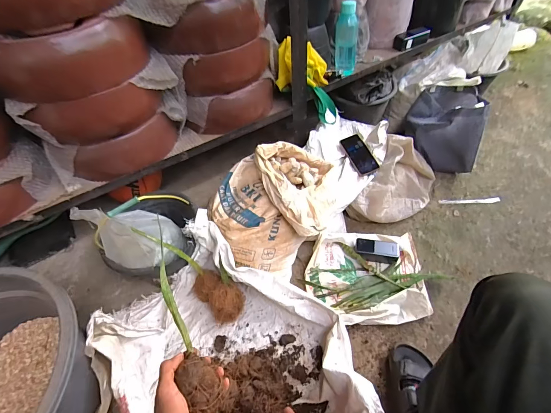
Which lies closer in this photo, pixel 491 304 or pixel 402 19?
pixel 491 304

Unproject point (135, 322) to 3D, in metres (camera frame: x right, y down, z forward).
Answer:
(-0.391, 0.322, 0.832)

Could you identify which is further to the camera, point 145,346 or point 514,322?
point 145,346

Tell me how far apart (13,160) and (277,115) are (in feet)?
2.312

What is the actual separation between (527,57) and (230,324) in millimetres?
1799

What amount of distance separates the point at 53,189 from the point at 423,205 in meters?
1.127

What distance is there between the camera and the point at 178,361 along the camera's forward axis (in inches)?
16.35

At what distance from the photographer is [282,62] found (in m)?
0.926

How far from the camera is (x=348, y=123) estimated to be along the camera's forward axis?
3.798 ft

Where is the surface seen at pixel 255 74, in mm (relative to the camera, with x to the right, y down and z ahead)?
(-57, -383, 866)

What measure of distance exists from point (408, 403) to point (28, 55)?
3.443 feet

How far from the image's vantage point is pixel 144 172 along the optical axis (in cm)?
82.7

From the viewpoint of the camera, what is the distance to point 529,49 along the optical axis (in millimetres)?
1457

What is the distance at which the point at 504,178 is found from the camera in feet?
3.553

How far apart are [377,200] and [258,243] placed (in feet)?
1.335

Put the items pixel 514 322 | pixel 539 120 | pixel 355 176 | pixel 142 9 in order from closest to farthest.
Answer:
1. pixel 514 322
2. pixel 142 9
3. pixel 355 176
4. pixel 539 120

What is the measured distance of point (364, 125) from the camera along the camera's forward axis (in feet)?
3.775

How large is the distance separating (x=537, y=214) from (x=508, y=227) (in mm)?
120

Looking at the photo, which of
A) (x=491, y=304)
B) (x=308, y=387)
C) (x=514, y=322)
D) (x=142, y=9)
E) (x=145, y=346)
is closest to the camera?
(x=514, y=322)

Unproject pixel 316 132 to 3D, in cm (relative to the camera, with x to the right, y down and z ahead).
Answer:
(14.1, -25.8, 103.6)

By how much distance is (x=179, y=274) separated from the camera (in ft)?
2.769

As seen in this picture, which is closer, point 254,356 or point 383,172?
point 254,356

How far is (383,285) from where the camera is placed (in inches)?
34.27
